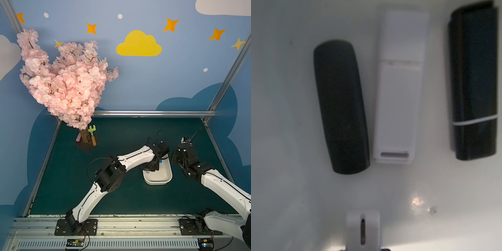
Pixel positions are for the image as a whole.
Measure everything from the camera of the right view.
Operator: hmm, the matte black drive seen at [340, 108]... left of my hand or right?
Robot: left
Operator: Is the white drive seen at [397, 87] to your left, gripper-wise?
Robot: no
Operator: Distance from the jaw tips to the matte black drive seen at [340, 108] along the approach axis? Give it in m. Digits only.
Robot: 0.010
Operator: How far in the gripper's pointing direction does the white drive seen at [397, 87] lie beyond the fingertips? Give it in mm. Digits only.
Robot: 13
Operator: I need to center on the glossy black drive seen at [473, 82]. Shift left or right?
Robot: right
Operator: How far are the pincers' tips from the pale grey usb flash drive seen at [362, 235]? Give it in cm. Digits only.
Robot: 1.8
